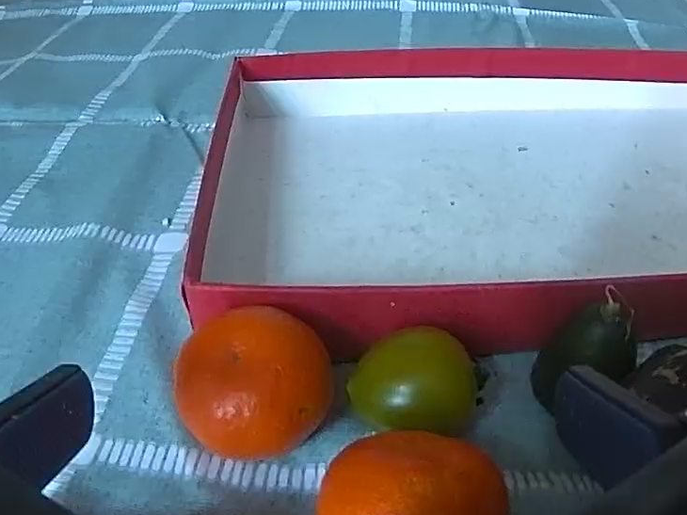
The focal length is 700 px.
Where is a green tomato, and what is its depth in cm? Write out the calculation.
Position in the image: (413, 379)
Edge pixels: (351, 373), (479, 384)
Apparent span = √((479 − 351)² + (384 − 373)²) = 128 px
Actual span ≈ 3.6 cm
Depth = focal length × actual span / apparent span = 700 × 3.6 / 128 = 19.7 cm
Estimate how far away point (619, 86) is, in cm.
36.8
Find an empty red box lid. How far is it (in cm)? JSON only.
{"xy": [534, 307], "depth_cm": 20.7}
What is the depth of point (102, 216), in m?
0.300
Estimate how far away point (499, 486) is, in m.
0.149
